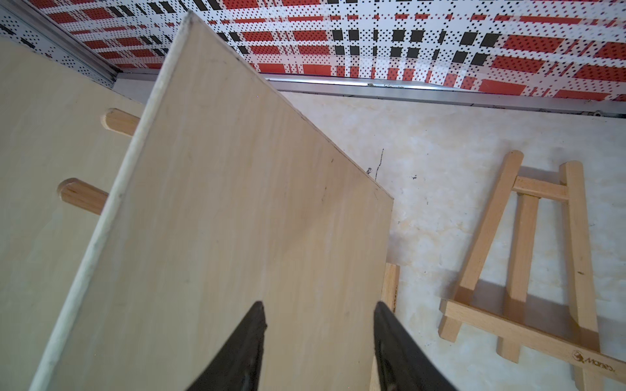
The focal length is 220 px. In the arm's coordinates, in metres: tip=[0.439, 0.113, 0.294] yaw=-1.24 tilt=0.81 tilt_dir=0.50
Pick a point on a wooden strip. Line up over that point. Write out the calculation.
Wooden strip: at (507, 349)
Where the gripper would land: (340, 293)
Gap right in the picture ≈ 0.207 m
Gap up in the picture ≈ -0.071 m
Picture right, in the arm's axes = (cos(yaw), sin(yaw)) = (cos(-1.24), sin(-1.24)) = (0.325, -0.946)
Picture up, in the arm's axes = (-sin(yaw), cos(yaw)) = (0.946, 0.325)
Move = gap right × picture right + gap up × picture up = 0.207 × (0.325, -0.946) + (-0.071) × (0.946, 0.325) = (0.000, -0.219) m
New position = tip + move = (0.439, 0.113) + (0.000, -0.219) = (0.439, -0.106) m
Distance to move = √(0.000² + (-0.219)²) = 0.219 m
Lined up to begin with (within 0.02 m)? 0.219 ≥ 0.02, so no
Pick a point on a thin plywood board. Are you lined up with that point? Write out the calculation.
Thin plywood board: at (251, 216)
Where the gripper would land: (340, 293)
Gap right in the picture ≈ -0.044 m
Gap up in the picture ≈ 0.048 m
Picture right, in the arm's axes = (cos(yaw), sin(yaw)) = (cos(-1.24), sin(-1.24)) = (0.325, -0.946)
Picture up, in the arm's axes = (-sin(yaw), cos(yaw)) = (0.946, 0.325)
Move = gap right × picture right + gap up × picture up = -0.044 × (0.325, -0.946) + 0.048 × (0.946, 0.325) = (0.031, 0.057) m
New position = tip + move = (0.439, 0.113) + (0.031, 0.057) = (0.470, 0.170) m
Distance to move = √(0.031² + 0.057²) = 0.065 m
Lined up (within 0.02 m)? 0.065 ≥ 0.02, so no
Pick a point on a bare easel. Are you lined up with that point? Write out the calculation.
Bare easel: at (474, 315)
Where the gripper would land: (340, 293)
Gap right in the picture ≈ 0.161 m
Gap up in the picture ≈ -0.029 m
Picture right, in the arm's axes = (cos(yaw), sin(yaw)) = (cos(-1.24), sin(-1.24)) = (0.325, -0.946)
Picture up, in the arm's axes = (-sin(yaw), cos(yaw)) = (0.946, 0.325)
Move = gap right × picture right + gap up × picture up = 0.161 × (0.325, -0.946) + (-0.029) × (0.946, 0.325) = (0.025, -0.162) m
New position = tip + move = (0.439, 0.113) + (0.025, -0.162) = (0.464, -0.049) m
Distance to move = √(0.025² + (-0.162)²) = 0.164 m
Lined up (within 0.02 m)? 0.164 ≥ 0.02, so no
